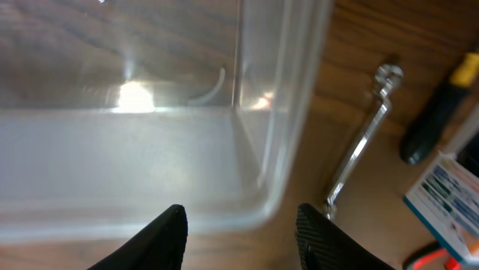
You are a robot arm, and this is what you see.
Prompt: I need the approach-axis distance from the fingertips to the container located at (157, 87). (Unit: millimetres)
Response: 106 millimetres from the fingertips.

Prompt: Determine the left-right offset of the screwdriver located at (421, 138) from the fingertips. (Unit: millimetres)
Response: From here, 159 millimetres right.

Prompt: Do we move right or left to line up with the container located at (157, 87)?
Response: Left, I think.

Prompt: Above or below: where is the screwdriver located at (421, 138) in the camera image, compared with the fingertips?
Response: In the camera image, the screwdriver located at (421, 138) is above the fingertips.

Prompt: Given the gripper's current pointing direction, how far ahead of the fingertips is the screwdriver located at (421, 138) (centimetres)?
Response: 11.7 centimetres ahead.

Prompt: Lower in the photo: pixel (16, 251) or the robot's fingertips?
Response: Pixel (16, 251) is lower in the photo.

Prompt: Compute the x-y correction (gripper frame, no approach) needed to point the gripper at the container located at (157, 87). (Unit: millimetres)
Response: You'd move 60 millimetres left and 28 millimetres up.

